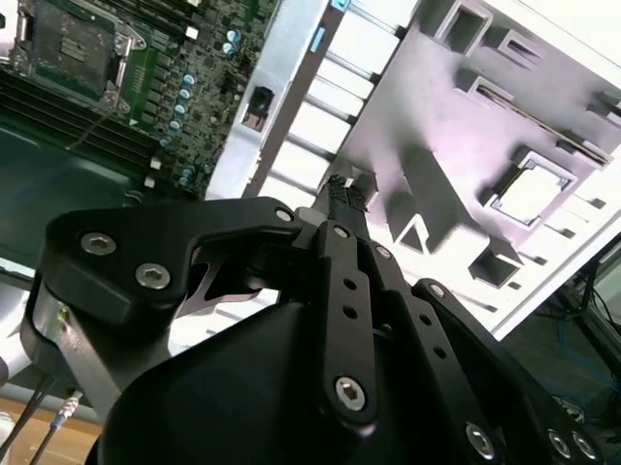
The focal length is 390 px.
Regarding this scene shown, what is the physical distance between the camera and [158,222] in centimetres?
8.7

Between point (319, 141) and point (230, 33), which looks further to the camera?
point (319, 141)

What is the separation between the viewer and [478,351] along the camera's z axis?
0.325 ft

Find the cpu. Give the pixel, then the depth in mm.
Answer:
(529, 191), 350 mm

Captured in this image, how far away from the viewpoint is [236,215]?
4.06 inches

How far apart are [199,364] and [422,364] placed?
44 mm

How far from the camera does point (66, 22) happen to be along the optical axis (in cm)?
29.0

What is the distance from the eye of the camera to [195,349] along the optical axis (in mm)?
67

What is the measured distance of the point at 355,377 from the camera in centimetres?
6.7

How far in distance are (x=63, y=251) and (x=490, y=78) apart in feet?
1.116

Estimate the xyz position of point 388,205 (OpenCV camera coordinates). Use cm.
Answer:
(7.9, -2.5, 38.4)

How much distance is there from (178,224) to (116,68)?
28.2 cm

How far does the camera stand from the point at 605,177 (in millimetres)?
364

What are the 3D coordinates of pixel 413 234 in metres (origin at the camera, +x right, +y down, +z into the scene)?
(0.105, 0.004, 0.385)

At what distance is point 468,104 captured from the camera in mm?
327

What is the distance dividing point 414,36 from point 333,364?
305 millimetres

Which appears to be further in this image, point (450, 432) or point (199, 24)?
point (199, 24)

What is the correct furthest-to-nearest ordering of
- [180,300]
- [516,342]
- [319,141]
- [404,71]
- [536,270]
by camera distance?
[516,342] → [536,270] → [319,141] → [404,71] → [180,300]
